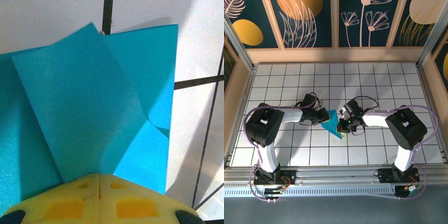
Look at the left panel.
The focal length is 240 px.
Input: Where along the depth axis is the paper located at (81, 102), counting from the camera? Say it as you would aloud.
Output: Three inches
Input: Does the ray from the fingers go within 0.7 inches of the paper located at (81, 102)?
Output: No
